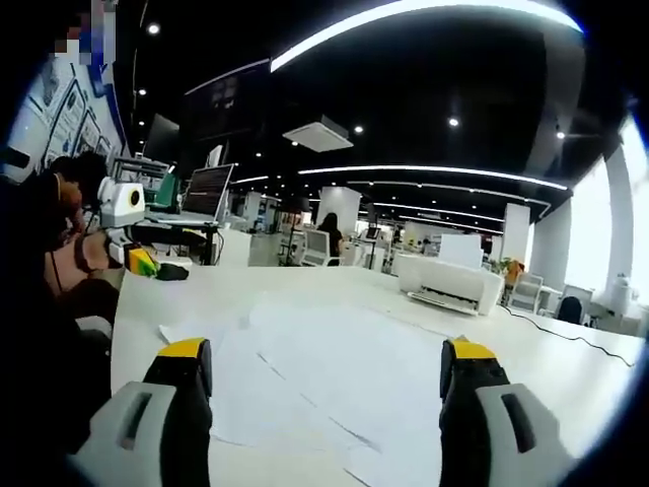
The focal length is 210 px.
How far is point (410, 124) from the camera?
2.769 m

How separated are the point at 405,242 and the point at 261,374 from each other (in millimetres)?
5482

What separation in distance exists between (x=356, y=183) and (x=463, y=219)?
10.222ft

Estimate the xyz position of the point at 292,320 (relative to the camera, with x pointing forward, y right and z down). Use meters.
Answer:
(0.399, -0.065, 0.145)

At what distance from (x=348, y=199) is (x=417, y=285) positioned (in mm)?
4701

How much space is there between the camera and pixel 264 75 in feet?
2.025

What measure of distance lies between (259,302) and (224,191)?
528 mm

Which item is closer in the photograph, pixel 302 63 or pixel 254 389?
pixel 254 389

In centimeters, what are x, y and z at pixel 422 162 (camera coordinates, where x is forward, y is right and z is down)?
(377.5, 196.1, -169.2)

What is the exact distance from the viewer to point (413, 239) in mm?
5170

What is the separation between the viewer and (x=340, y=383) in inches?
9.04

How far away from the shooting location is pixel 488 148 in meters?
2.575

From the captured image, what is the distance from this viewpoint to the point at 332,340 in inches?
13.61

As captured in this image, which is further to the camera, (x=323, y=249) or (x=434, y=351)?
(x=323, y=249)

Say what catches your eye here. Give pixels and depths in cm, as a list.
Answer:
- papers (315, 375): 23.8 cm

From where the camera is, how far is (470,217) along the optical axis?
481.4cm

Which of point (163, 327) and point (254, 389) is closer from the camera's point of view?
point (254, 389)

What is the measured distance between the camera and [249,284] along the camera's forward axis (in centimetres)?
56.7
